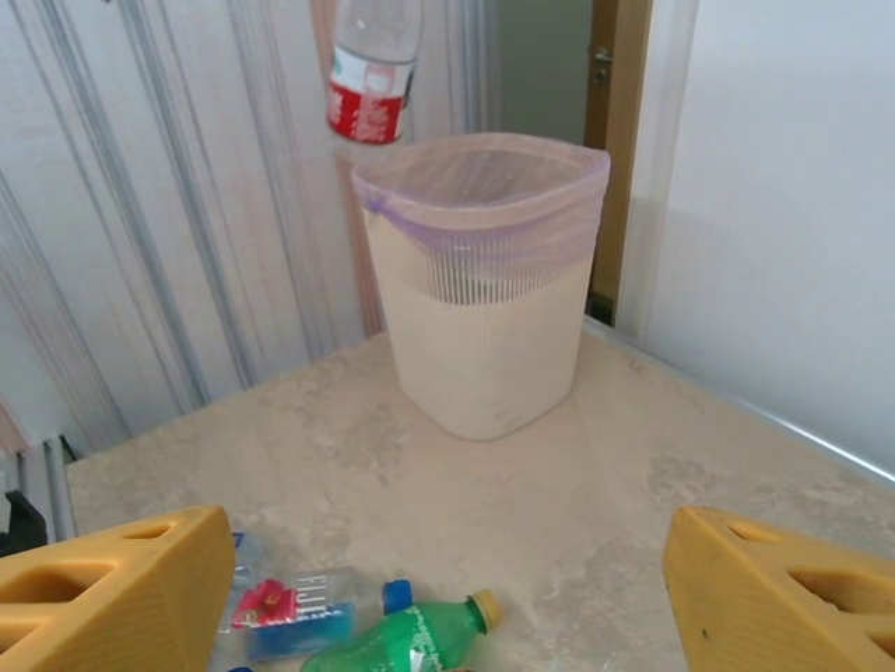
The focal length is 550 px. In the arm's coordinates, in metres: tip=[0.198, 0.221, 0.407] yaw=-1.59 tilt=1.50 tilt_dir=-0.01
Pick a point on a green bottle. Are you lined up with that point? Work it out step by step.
Green bottle: at (427, 637)
Spot straight below the gripper: below the picture
Offset right in the picture ≈ -0.035 m
Offset up in the picture ≈ 0.173 m
Picture right, in the arm's axes = (cos(yaw), sin(yaw)) = (cos(-1.59), sin(-1.59)) = (-0.019, -1.000)
Picture up, in the arm's axes = (-sin(yaw), cos(yaw)) = (1.000, -0.019)
Move = offset right × picture right + offset up × picture up = -0.035 × (-0.019, -1.000) + 0.173 × (1.000, -0.019) = (0.174, 0.032) m
Goal = tip + move = (0.198, 0.221) + (0.174, 0.032) = (0.372, 0.253) m
Distance to move = √(0.174² + 0.032²) = 0.177 m
Lined up (within 0.02 m)? 0.177 ≥ 0.02, so no
